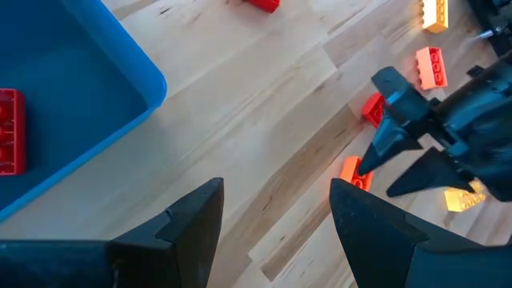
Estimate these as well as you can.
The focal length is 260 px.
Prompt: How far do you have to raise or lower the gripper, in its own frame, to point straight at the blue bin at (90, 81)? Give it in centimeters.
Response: 3.1 cm up

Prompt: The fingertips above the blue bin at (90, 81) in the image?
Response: no

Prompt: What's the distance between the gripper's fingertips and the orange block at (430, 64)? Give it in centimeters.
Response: 42.5 cm

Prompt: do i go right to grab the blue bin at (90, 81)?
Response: no

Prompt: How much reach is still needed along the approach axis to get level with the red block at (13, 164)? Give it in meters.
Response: 0.082 m

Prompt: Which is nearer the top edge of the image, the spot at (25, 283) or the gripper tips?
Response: the gripper tips

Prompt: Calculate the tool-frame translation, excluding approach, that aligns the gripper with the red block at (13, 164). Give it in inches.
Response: 7.8 in left, 0.9 in down

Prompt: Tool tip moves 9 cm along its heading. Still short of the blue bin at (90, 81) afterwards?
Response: yes

